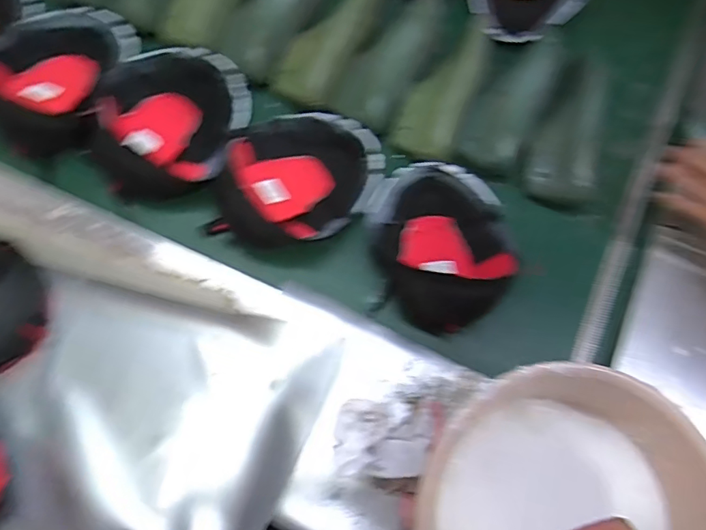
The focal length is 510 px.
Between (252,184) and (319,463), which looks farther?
(252,184)

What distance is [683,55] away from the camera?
799 mm

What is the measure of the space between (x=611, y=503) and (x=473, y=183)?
0.427 metres

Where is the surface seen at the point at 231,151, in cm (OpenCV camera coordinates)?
(-16.1, -15.2, 69.3)

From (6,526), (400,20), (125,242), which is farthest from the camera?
(400,20)

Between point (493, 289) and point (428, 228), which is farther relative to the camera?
point (428, 228)

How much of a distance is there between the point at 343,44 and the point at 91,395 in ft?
1.891

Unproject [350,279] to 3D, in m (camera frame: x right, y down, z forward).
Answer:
(-0.003, 0.019, 0.704)

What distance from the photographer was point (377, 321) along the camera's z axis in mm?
679

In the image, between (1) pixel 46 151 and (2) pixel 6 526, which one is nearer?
(2) pixel 6 526

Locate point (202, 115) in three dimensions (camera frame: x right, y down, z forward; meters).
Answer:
(-0.221, -0.221, 0.769)

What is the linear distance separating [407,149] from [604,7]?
0.400 meters

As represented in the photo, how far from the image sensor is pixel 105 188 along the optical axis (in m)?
0.735

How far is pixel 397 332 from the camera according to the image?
0.671 m

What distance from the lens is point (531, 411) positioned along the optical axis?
1.951 ft

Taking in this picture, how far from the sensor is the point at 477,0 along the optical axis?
821mm

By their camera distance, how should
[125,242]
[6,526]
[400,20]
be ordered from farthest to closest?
[400,20], [125,242], [6,526]

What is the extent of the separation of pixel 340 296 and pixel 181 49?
43.5 centimetres

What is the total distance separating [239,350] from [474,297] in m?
0.297

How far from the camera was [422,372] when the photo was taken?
0.633 m

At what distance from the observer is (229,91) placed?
776 mm

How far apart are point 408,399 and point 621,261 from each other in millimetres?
358

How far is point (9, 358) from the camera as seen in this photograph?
0.619 meters
